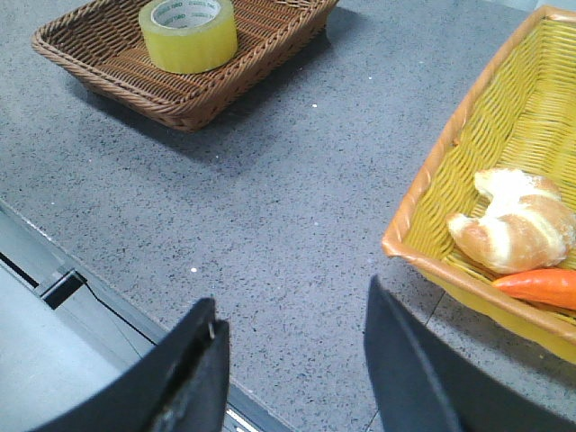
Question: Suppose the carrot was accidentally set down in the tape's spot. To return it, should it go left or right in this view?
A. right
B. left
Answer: A

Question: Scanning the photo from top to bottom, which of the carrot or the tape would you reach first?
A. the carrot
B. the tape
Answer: B

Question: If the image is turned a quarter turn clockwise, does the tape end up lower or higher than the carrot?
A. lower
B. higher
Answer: B

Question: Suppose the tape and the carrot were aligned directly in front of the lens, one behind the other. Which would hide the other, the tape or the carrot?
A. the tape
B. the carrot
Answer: B

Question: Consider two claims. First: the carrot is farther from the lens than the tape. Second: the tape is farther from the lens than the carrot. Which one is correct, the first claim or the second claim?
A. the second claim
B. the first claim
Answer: A

